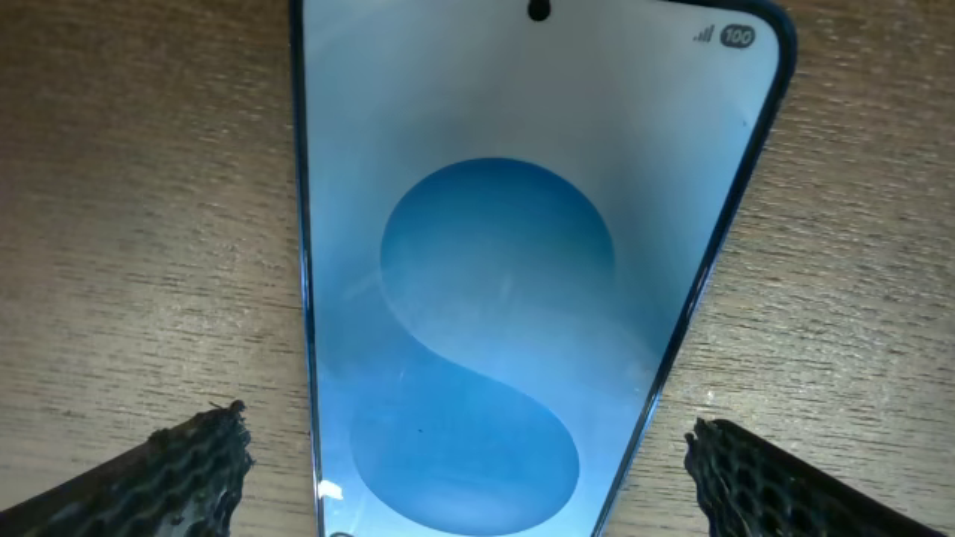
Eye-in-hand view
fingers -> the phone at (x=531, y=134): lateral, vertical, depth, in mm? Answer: Right by 10 millimetres, up by 56 millimetres and forward by 19 millimetres
